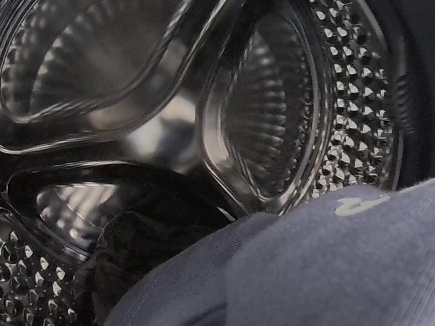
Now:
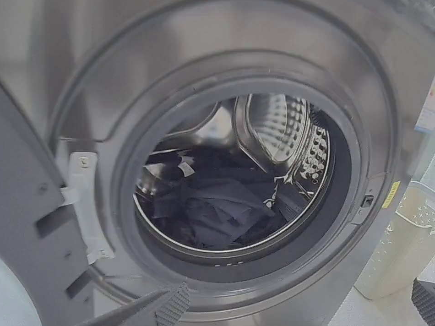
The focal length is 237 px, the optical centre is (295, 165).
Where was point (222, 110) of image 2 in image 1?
[182, 100]
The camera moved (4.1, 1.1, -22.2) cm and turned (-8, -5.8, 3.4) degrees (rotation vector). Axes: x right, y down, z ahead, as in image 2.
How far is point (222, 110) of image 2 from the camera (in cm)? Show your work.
Match in image 1: (182, 100)
Lens distortion: too large to triangulate
Depth by eye ≈ 48.2 cm
